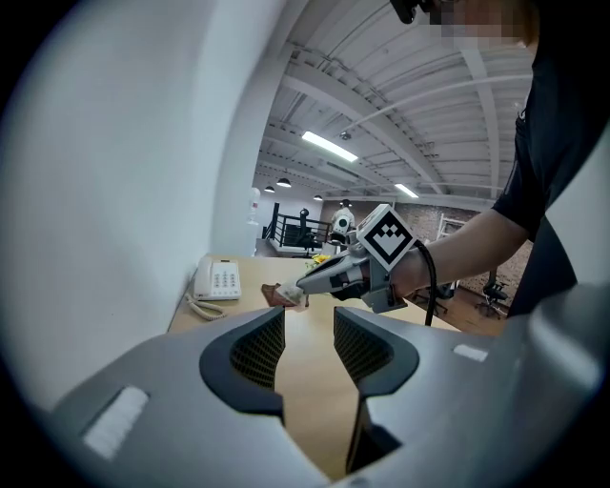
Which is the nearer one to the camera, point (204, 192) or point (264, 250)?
point (204, 192)

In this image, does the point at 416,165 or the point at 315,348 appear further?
the point at 416,165

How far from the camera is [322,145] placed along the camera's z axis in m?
2.267

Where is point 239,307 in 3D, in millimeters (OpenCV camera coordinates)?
(-224, 222, 425)

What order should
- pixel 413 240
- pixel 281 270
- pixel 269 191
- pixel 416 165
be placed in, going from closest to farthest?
pixel 413 240 → pixel 281 270 → pixel 416 165 → pixel 269 191

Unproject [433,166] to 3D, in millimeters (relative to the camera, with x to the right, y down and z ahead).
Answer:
(3107, -1833, 2640)

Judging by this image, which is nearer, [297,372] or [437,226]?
[297,372]

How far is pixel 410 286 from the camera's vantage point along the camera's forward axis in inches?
7.29

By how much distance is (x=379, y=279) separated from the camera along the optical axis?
0.603 ft

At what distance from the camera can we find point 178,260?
363mm

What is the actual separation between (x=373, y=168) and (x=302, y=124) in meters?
2.556

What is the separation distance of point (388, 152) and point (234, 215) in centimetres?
358.4

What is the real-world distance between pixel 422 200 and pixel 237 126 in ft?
17.446

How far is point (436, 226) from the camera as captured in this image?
356.7 cm

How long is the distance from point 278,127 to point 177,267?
3.591 meters

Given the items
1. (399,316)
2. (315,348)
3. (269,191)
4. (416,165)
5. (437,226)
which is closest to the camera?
(315,348)

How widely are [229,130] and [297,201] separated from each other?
14.893ft

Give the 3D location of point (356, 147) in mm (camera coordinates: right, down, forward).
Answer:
(1200, -2259, 3030)

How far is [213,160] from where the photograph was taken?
0.633 metres

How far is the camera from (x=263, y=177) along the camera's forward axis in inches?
198.16

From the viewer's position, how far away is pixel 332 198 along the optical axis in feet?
17.001

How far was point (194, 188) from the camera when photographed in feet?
1.451

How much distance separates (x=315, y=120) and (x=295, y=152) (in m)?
1.860
